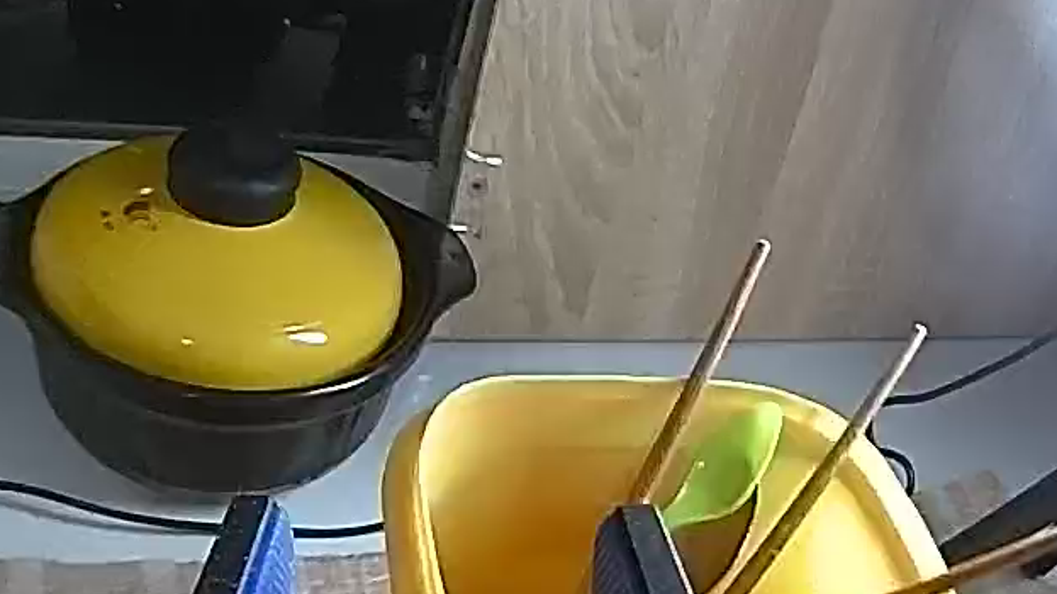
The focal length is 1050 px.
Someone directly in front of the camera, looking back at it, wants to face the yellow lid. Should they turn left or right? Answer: right
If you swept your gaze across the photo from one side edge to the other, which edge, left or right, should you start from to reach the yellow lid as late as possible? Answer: right
